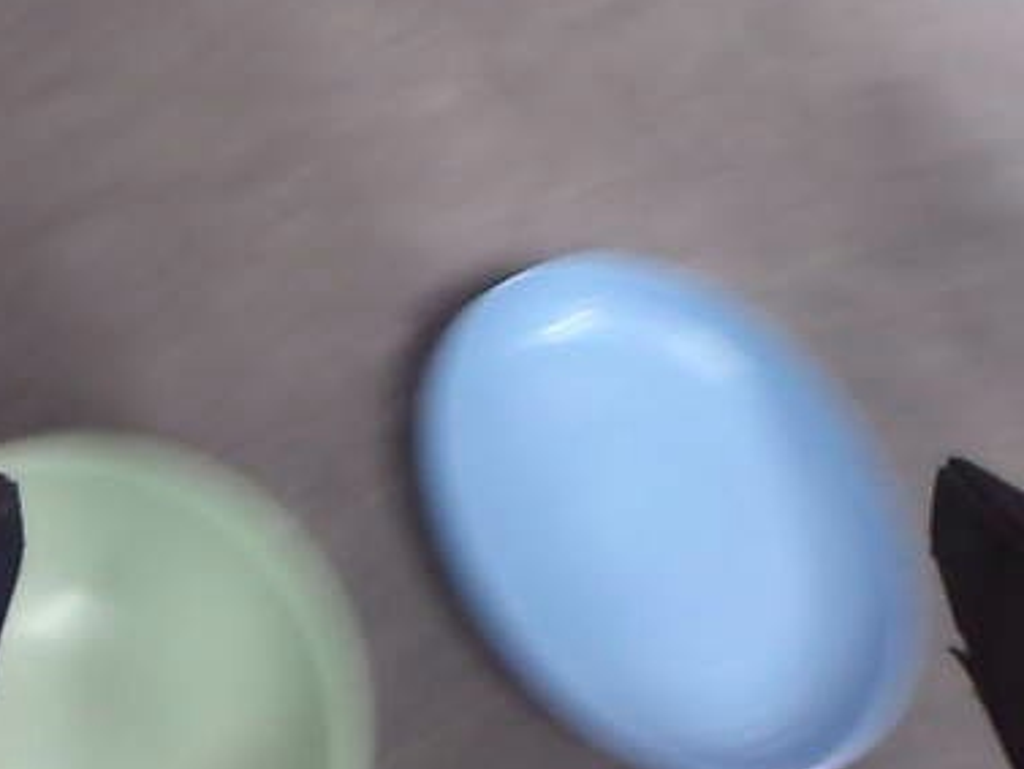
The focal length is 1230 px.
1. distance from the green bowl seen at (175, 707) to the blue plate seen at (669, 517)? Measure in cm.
I'd say 20.2 cm.
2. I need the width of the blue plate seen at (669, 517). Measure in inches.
I'd put it at 8.1 in.
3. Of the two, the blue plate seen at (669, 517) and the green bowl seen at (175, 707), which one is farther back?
The blue plate, I'd say.
